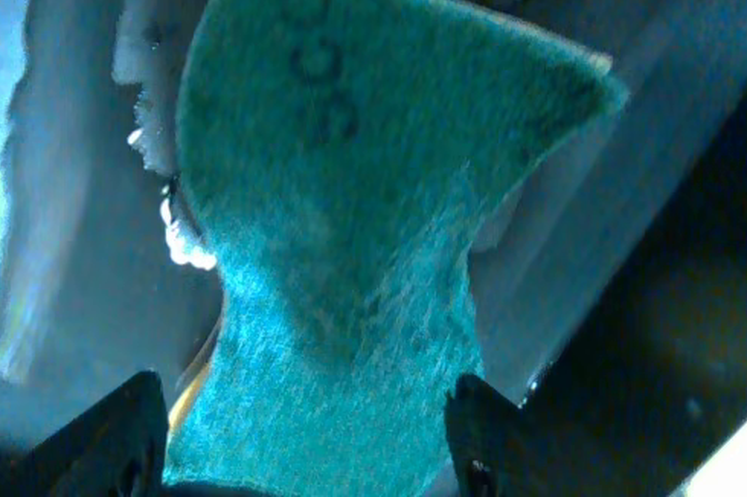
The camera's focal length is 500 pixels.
### From the jaws, how far left or right is the green sponge (centimeters)?
1.3 cm right, approximately.

### How far is it, along the gripper's heading, from the fingertips to the green sponge (centimeters)?
The green sponge: 1.0 cm.

### by how far is the green sponge above or below the gripper axis in the wrist cam image
Use centimeters.
Roughly 5.5 cm up.

